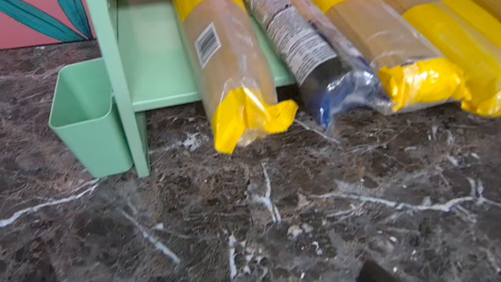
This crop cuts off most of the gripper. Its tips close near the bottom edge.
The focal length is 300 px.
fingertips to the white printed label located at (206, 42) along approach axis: 19.9 cm
